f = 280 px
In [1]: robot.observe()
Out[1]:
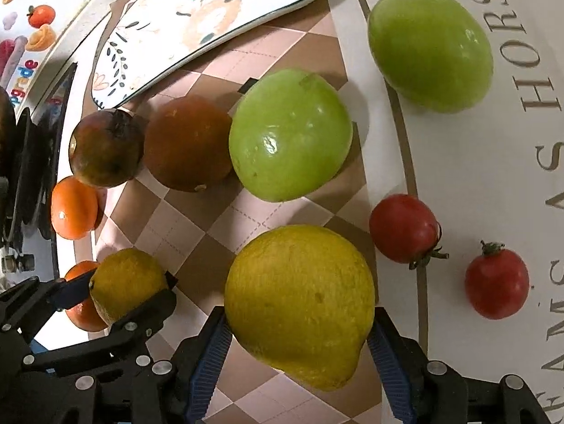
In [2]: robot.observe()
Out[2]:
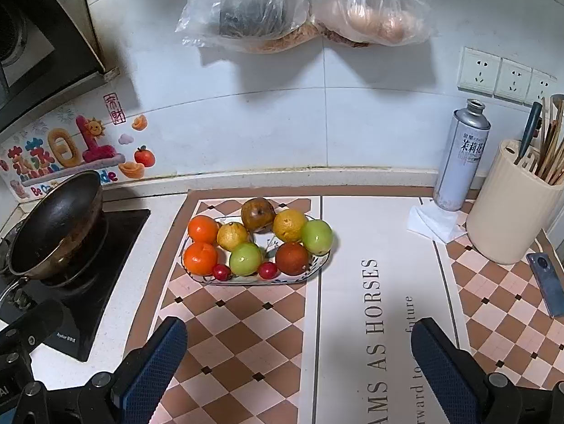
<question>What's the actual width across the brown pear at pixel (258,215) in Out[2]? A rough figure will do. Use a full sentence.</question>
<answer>The true width of the brown pear at pixel (258,215) in Out[2] is 6 cm.</answer>
